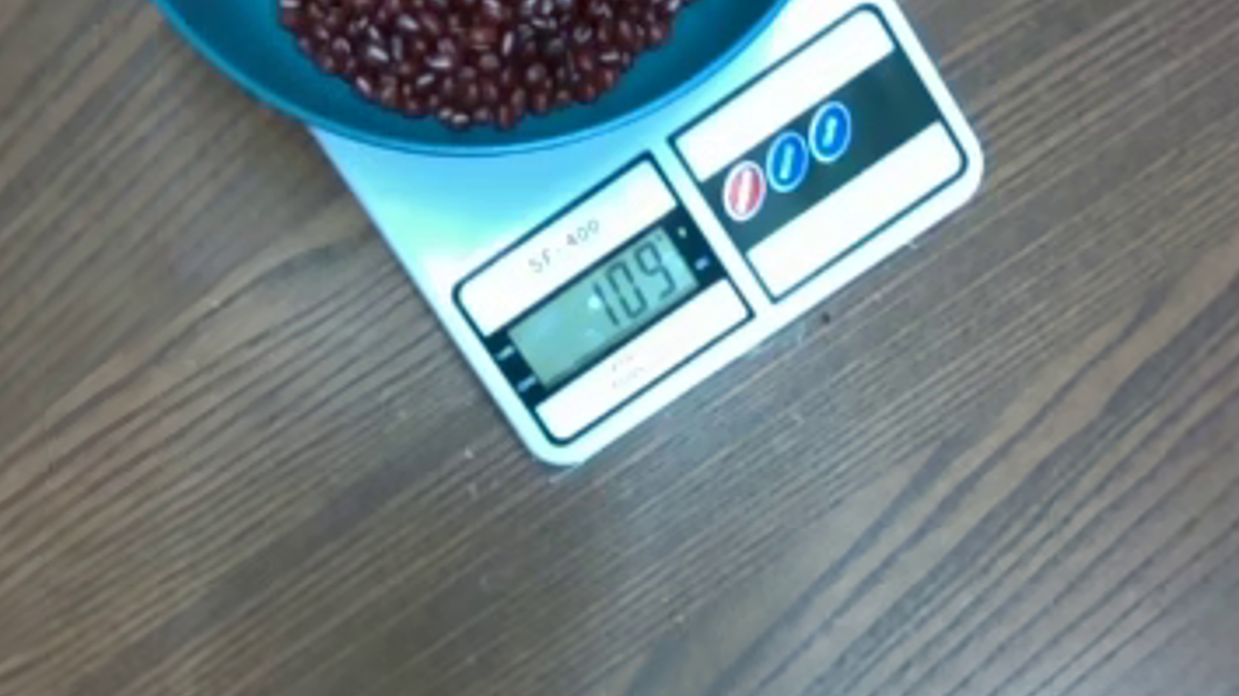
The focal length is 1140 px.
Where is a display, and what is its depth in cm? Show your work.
Position in the image: (638, 285)
Endpoints: (530, 361), (682, 255)
Span in pixels = sqrt((682 - 530)^2 + (361 - 255)^2) = 185 px
True span: about 5.2 cm
Depth = focal length * true span / span in pixels = 1140 * 5.2 / 185 = 32.0 cm
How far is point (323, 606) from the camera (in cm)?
34.4
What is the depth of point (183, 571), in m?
0.345
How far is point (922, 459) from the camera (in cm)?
33.8
